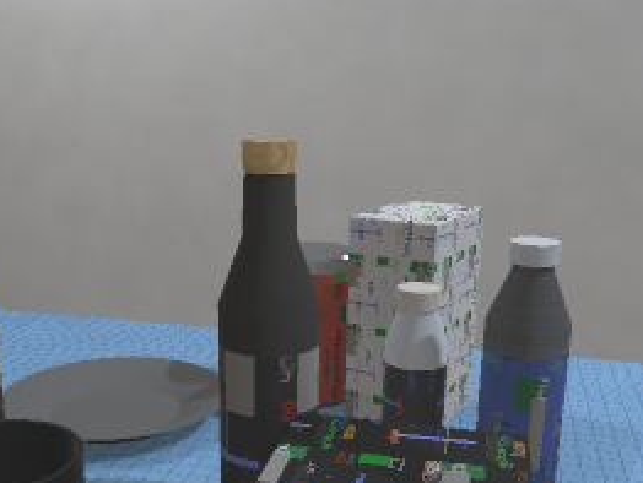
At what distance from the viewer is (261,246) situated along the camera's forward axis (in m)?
0.456

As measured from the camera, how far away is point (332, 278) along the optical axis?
0.658 m

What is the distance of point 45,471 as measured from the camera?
1.482 ft

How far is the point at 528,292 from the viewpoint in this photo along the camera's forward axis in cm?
50.5

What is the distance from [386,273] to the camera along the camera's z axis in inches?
23.87

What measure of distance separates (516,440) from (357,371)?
0.697ft

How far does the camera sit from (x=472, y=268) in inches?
26.01

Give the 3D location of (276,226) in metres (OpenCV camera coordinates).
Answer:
(-0.025, -0.007, 0.455)

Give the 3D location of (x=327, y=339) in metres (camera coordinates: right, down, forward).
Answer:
(0.004, 0.080, 0.663)

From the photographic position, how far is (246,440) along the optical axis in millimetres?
465

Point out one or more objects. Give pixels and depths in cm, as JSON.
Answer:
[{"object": "bottle", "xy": [415, 359], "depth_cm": 54.8}, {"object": "box", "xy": [411, 258], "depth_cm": 59.5}]

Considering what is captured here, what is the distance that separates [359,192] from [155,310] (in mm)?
319

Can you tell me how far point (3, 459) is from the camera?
450 mm
